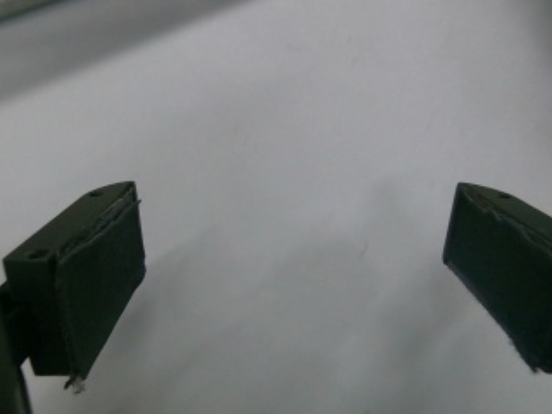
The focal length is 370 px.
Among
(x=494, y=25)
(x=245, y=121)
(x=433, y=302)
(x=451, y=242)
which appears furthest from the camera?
(x=494, y=25)

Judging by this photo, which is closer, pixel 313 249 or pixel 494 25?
pixel 313 249

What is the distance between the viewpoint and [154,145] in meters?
0.134

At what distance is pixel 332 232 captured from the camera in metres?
0.125

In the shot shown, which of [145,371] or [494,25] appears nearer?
[145,371]

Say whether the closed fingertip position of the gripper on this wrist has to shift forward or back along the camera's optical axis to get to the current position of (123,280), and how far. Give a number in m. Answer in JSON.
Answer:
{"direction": "back", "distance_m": 0.030}

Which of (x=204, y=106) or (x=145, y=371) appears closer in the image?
(x=145, y=371)

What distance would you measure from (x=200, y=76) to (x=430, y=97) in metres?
0.095

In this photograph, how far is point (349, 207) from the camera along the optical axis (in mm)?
130

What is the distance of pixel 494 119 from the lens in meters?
0.153

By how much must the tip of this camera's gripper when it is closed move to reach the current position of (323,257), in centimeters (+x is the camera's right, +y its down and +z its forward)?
(0.7, 1.0, 0.8)

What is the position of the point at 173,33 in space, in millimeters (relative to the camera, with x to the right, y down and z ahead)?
(-44, -75, 159)

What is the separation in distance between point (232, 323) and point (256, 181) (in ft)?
0.159

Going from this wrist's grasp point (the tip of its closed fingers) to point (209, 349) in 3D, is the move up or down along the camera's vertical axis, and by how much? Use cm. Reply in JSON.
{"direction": "down", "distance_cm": 3.4}

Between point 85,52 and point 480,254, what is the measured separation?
0.522 feet

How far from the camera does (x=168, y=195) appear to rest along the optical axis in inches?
4.96

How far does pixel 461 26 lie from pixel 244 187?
134 millimetres

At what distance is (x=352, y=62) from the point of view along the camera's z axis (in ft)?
0.526

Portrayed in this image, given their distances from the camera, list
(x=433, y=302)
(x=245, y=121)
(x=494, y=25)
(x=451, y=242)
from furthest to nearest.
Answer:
(x=494, y=25), (x=245, y=121), (x=433, y=302), (x=451, y=242)

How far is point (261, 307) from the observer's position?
0.368 feet

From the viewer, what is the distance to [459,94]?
0.158m

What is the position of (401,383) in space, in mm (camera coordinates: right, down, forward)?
(36, 50, 107)

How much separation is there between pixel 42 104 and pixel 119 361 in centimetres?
10.0

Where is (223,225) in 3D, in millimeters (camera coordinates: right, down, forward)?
(-17, 6, 123)

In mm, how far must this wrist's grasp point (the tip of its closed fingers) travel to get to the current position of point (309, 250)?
12

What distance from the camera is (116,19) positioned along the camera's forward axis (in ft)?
0.526

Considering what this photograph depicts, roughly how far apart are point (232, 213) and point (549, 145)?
129 millimetres
